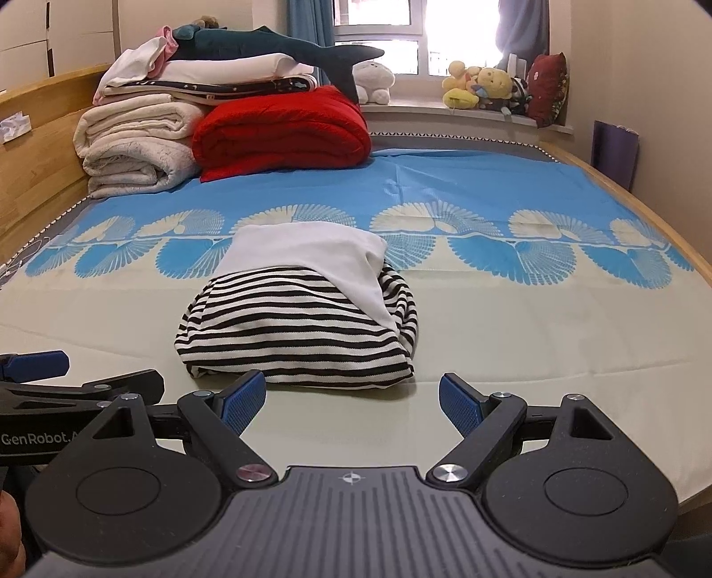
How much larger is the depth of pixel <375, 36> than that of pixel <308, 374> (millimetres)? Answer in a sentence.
How much farther pixel <375, 36> is than pixel <308, 374> from the camera: 1334mm.
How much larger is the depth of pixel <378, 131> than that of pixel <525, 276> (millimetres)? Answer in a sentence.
How much farther pixel <378, 131> is than pixel <525, 276> from the camera: 825mm.
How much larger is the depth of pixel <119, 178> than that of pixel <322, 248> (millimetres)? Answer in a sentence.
How much farther pixel <119, 178> is than pixel <322, 248> from the camera: 532mm.
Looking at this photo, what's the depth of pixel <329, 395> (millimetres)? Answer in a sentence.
From where the picture was taken, pixel <329, 395> is about 340mm away.
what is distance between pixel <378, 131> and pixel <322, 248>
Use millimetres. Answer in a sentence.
The real-world distance between pixel <378, 131> and pixel <322, 248> is approximately 1117mm.
